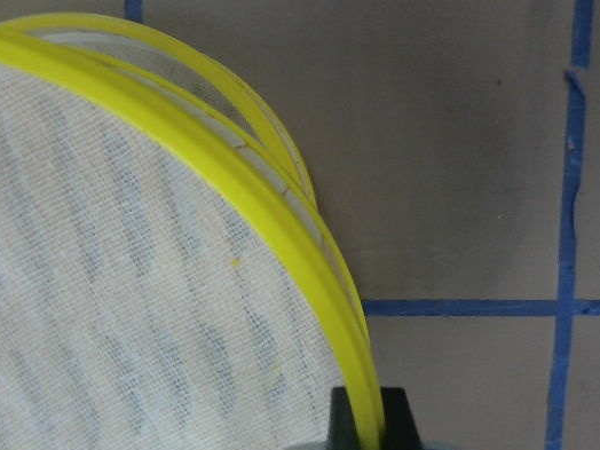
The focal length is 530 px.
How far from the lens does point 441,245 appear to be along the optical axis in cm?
33.8

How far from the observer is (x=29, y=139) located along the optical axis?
16.3 cm

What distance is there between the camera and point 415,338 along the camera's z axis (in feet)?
1.140

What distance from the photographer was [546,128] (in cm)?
32.2

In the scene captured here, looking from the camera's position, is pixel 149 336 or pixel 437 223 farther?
pixel 437 223

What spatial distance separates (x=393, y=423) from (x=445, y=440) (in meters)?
0.253

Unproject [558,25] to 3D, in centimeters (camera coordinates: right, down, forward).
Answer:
(15.5, -12.0, 31.3)

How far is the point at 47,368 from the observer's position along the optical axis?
18.3 cm

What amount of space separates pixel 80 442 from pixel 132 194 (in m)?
0.091

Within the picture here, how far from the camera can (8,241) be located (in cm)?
17.2

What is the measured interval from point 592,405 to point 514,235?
0.128m

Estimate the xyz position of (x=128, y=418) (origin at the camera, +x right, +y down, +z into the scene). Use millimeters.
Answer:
(-58, 66, 185)

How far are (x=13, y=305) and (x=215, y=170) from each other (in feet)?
0.333

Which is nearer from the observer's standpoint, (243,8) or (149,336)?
(149,336)

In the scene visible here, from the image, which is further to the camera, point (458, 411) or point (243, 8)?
point (458, 411)

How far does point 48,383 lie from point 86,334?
0.075 ft

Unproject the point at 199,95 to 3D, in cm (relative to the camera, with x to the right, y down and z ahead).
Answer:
(-4.7, -6.0, 25.2)

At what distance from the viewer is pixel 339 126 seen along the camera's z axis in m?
0.333

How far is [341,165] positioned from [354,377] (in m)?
0.221

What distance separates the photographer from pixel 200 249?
167 mm

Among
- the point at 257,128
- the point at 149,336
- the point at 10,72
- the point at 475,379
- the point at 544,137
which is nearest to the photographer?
the point at 10,72

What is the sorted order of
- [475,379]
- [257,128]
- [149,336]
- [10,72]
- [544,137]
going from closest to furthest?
1. [10,72]
2. [149,336]
3. [257,128]
4. [544,137]
5. [475,379]

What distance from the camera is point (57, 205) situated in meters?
0.169
